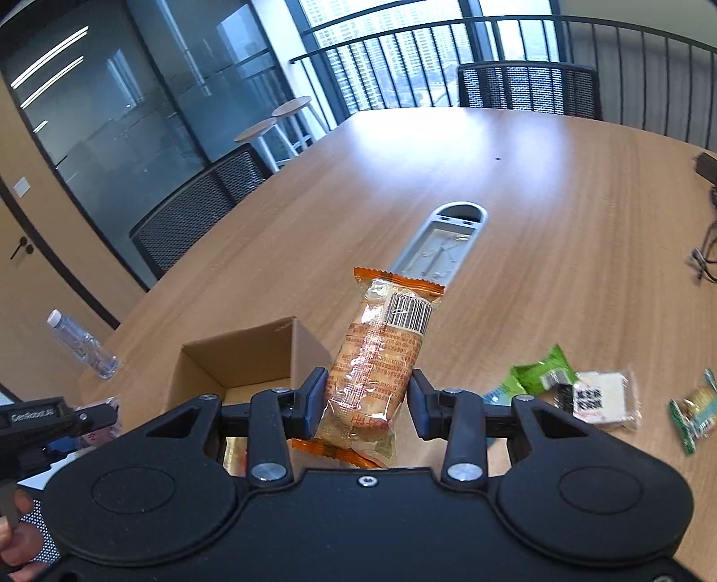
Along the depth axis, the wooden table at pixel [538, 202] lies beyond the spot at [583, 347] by 17cm.
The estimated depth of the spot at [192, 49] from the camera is 146cm.
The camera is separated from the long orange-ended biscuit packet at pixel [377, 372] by 13cm.
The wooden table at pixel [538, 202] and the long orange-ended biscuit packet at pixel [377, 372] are 47cm apart.
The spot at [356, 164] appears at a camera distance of 74cm.
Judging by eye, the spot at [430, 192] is 57cm from the camera.
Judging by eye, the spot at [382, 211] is 57cm from the camera.
